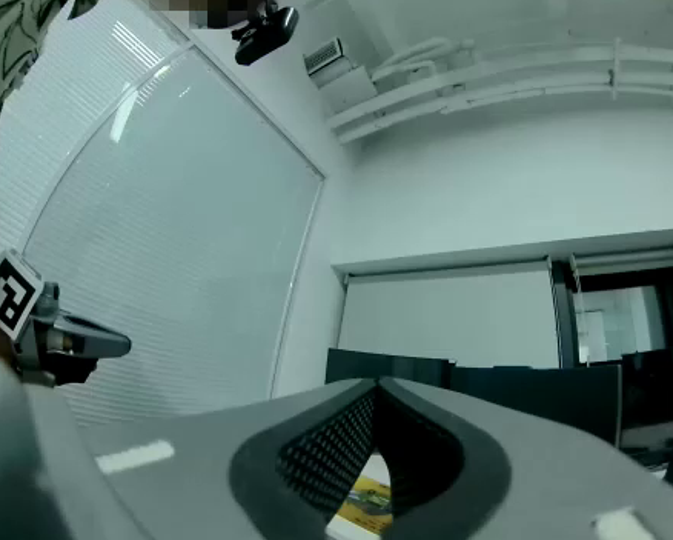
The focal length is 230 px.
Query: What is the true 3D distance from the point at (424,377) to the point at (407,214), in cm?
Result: 97.3 cm
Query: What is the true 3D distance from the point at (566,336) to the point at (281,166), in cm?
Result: 179.5 cm
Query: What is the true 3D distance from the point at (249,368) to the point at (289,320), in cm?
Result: 32.7 cm
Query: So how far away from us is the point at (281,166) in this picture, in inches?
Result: 52.9 in
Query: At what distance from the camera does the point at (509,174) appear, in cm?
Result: 105.7 cm
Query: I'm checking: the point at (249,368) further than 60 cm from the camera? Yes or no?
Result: yes
